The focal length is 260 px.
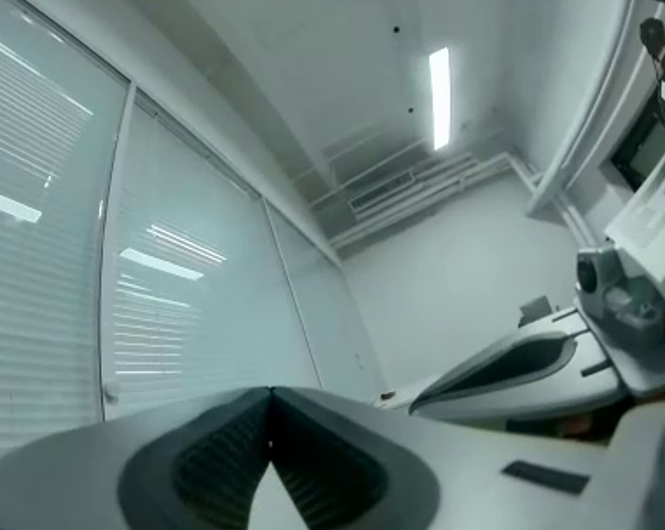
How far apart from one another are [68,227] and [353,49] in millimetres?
2292

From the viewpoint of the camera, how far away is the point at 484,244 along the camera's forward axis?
3.258 m

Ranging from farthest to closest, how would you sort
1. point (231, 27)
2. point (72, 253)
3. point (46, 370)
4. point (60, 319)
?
1. point (231, 27)
2. point (72, 253)
3. point (60, 319)
4. point (46, 370)

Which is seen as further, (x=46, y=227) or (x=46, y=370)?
(x=46, y=227)

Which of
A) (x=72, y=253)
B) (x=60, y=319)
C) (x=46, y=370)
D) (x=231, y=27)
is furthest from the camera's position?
(x=231, y=27)

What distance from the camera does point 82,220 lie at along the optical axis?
17.12 inches

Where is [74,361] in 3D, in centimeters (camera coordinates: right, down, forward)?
(-44.0, 17.8, 30.5)

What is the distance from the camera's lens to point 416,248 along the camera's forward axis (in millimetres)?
3397

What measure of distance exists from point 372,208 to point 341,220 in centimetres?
43.5

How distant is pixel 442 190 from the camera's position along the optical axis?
329.8 cm

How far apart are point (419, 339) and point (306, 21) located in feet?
10.834

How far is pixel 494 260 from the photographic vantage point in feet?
10.494

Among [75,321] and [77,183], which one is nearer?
[75,321]

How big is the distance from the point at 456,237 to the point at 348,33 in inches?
101.24

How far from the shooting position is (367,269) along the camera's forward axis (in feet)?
11.357

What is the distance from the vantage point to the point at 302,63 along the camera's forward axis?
1740 millimetres

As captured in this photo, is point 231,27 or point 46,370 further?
point 231,27

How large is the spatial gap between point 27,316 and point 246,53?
80.40 inches

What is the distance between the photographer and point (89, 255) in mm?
431

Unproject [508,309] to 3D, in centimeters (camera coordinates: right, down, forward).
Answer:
(216.4, 52.8, 306.8)

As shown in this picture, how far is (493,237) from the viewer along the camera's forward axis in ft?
10.688

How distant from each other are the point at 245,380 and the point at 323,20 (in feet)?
7.463

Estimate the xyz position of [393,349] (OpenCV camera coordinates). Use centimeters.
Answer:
(75.8, 101.5, 318.0)
